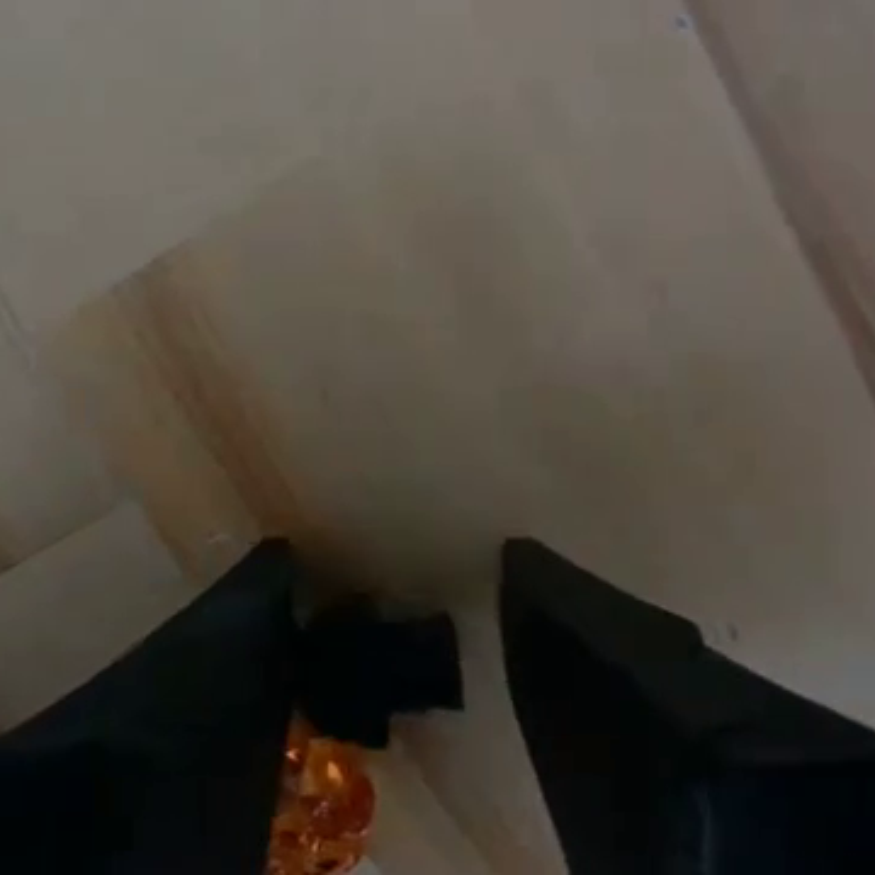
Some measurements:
Report fingertip-to-black trinket seen at (375, 669) range.
1.6cm
